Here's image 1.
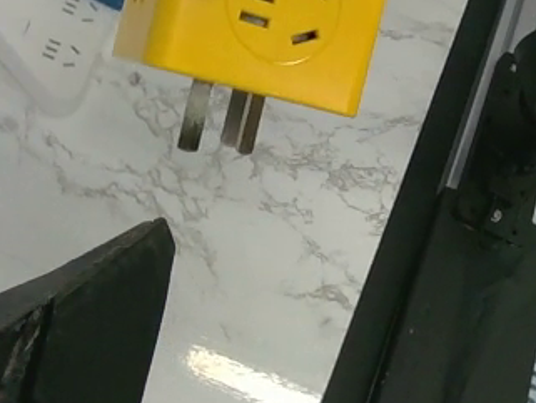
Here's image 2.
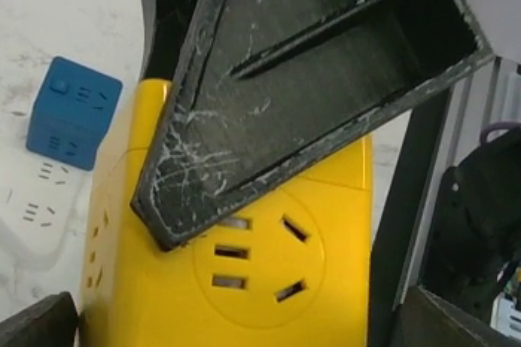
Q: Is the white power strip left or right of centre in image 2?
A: Left
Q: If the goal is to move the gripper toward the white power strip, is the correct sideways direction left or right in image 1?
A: Left
